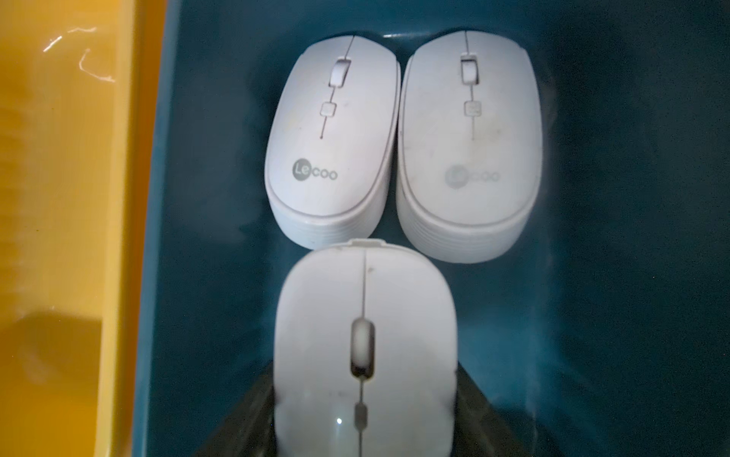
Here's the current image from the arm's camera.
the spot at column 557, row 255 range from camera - 0.116 m.
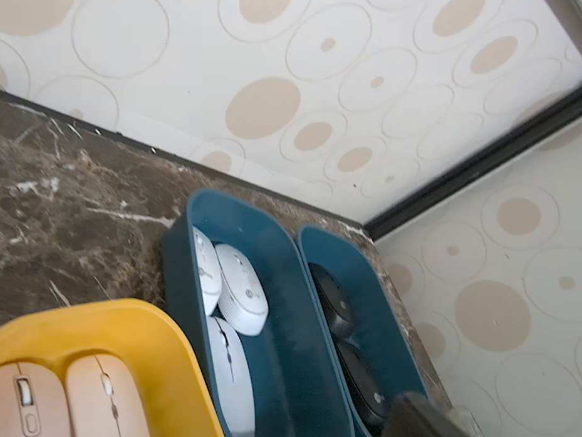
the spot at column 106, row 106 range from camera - 0.463 m.
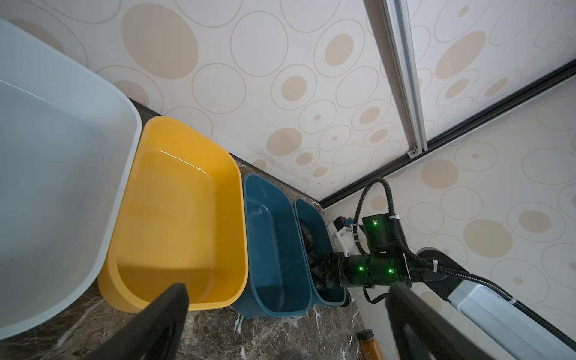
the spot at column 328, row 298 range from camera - 0.495 m.
